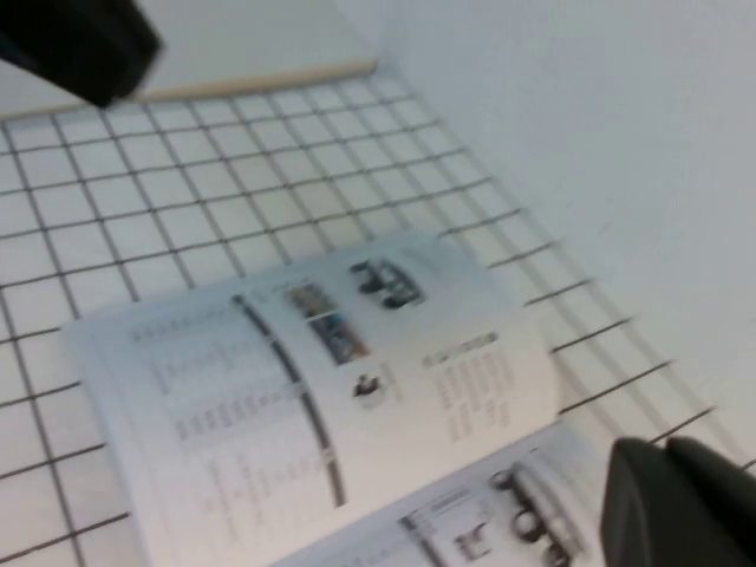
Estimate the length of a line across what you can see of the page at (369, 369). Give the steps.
Real size ≈ 28.1 cm
Edge pixels: (120, 462), (521, 314)
Size in the image = sqrt((521 - 120)^2 + (462 - 314)^2) = 427 px
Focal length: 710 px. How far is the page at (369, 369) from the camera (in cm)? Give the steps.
Distance from the camera = focal length * real size / size in the image = 710 * 28.1 / 427 = 46.7 cm
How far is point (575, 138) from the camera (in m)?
0.602
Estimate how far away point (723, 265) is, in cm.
52.4
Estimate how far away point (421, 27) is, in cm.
72.8
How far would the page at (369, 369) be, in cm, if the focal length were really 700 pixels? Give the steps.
Distance from the camera = focal length * real size / size in the image = 700 * 28.1 / 427 = 46.1 cm
